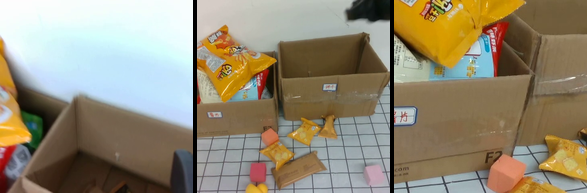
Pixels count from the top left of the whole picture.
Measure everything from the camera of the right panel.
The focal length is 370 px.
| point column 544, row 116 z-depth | 566 mm |
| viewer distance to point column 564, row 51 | 498 mm |
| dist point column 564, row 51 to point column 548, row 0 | 190 mm |
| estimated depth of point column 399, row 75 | 408 mm |
